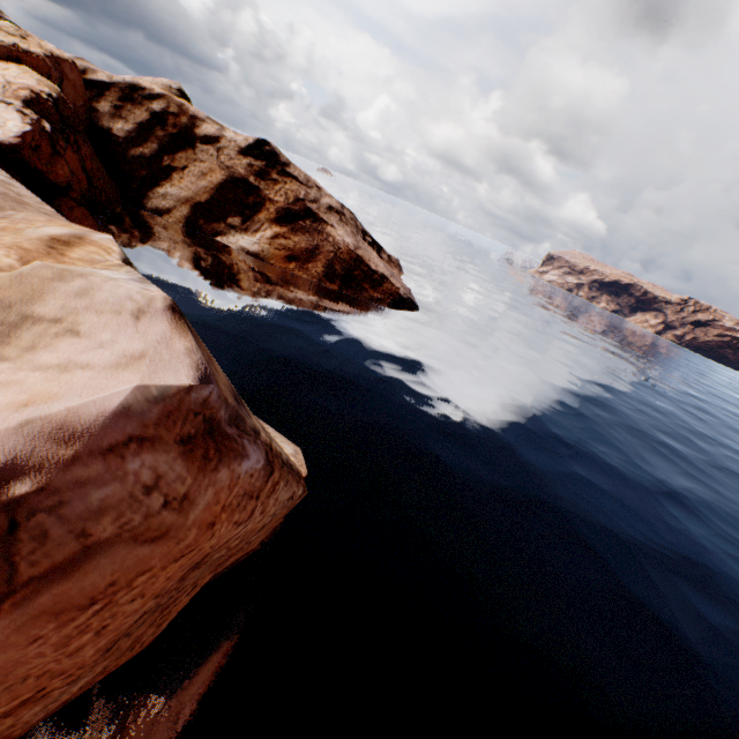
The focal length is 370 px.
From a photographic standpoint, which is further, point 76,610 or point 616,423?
point 616,423

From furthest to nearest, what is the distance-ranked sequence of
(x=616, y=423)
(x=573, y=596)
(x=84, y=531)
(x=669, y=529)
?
(x=616, y=423), (x=669, y=529), (x=573, y=596), (x=84, y=531)

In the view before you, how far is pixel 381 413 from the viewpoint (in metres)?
19.8

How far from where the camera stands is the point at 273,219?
35156 mm

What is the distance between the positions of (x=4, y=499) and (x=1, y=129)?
28459 millimetres

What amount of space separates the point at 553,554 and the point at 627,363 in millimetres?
57891

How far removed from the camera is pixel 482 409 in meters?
25.1

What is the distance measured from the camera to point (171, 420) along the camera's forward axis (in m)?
4.19

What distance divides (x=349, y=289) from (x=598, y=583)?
2907 centimetres

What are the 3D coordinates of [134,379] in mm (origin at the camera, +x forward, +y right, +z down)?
(3977, -2529, 106)

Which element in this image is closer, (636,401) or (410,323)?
(410,323)

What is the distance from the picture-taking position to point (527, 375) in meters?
35.1

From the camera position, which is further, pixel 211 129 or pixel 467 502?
pixel 211 129

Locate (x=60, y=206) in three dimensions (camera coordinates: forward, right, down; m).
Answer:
(23.98, -20.05, -10.61)

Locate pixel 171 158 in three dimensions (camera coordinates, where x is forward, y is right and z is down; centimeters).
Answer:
(3469, -1859, -1978)

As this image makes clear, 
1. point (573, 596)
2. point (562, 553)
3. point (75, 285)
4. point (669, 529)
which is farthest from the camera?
point (669, 529)

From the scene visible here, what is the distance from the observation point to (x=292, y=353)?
2181 centimetres

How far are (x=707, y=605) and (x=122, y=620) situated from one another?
74.8 ft

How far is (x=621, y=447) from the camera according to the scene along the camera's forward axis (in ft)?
93.7

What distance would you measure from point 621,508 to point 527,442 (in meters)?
5.88

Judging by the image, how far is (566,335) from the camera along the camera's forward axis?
6156 cm

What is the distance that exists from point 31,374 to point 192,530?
241 cm

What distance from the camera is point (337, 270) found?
117 feet
